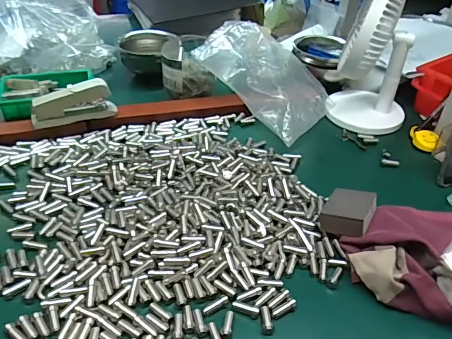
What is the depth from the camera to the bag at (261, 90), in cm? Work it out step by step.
Edges: (215, 29), (314, 125)
True span across the line of sight ≈ 23.5 cm
Apparent span = √((314 − 215)² + (125 − 29)²) = 138 px
Focal length ≈ 410 px
Depth = focal length × true span ÷ apparent span = 410 × 23.5 ÷ 138 = 69.8 cm
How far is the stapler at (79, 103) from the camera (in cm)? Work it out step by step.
Edges: (31, 120), (115, 105)
True span across the line of sight ≈ 13.3 cm
Apparent span = √((115 − 31)² + (120 − 105)²) = 85 px
Depth = focal length × true span ÷ apparent span = 410 × 13.3 ÷ 85 = 64.2 cm
